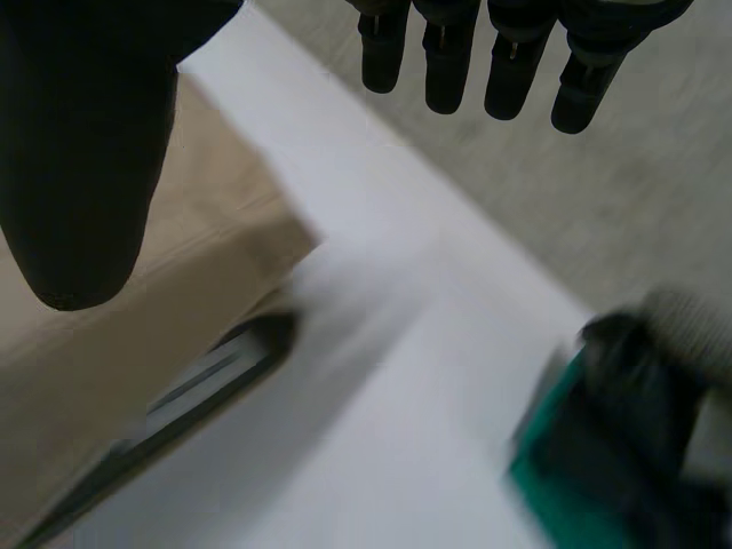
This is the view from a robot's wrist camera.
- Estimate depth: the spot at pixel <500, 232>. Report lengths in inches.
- Approximately 23.6 inches.
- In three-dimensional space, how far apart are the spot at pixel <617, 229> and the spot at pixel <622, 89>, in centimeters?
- Approximately 16.6 centimeters.
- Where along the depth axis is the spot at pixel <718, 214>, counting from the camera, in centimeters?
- Approximately 51.4 centimeters.
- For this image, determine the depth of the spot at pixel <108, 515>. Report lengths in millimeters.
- Approximately 148 millimeters.
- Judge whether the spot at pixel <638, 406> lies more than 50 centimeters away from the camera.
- No.
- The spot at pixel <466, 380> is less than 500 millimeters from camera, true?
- Yes.
